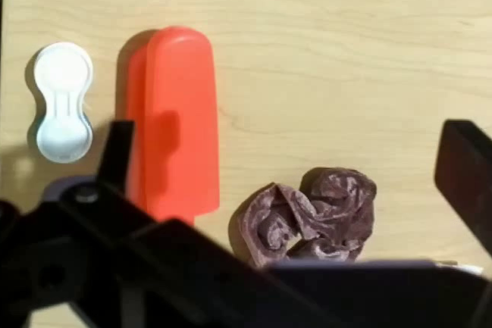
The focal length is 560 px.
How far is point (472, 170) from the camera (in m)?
0.142
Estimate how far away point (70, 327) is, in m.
0.363
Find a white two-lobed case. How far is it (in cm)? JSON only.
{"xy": [64, 105], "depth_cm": 29.9}
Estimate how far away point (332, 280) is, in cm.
9.3
